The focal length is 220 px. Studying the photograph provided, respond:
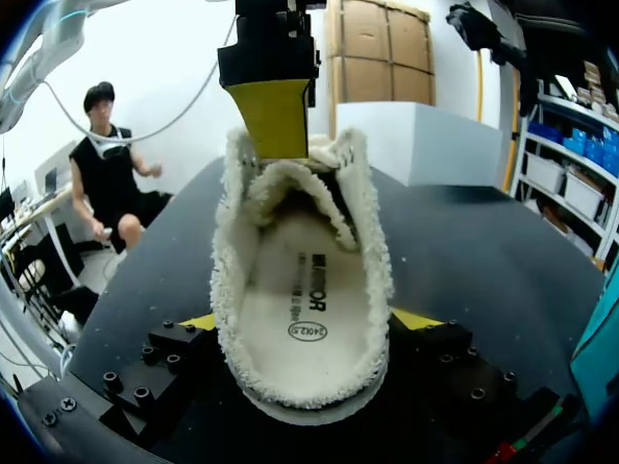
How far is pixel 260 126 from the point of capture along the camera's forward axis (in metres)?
0.096

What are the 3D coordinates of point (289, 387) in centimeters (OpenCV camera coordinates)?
(-0.7, 5.4, 6.2)

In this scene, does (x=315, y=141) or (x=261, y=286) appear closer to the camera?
(x=261, y=286)

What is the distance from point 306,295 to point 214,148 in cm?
152.4

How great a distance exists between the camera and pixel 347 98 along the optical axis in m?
1.192

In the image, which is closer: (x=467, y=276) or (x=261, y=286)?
(x=261, y=286)

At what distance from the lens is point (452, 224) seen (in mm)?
223

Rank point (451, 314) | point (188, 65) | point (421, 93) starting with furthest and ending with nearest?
point (421, 93) → point (188, 65) → point (451, 314)

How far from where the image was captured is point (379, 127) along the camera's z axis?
383 mm

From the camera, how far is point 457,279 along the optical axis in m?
0.144

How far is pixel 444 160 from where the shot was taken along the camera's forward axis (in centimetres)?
32.2

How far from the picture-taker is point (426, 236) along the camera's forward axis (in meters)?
0.203

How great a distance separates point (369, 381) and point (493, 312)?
0.398ft

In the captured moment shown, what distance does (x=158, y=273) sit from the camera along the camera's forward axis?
15.9cm

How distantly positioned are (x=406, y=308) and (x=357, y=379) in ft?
0.260

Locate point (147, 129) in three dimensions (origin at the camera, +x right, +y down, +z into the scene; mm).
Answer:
(-1179, -745, 1156)

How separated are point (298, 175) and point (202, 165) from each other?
1532mm

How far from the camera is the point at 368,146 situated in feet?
1.464

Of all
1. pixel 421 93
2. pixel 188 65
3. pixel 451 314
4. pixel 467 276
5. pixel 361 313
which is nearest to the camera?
pixel 361 313

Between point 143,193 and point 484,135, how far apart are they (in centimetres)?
151.5

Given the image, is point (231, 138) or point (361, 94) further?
point (361, 94)

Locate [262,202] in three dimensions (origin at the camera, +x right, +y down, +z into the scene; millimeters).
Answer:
(-26, -16, 119)

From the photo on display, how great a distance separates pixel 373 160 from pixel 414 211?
0.727 ft
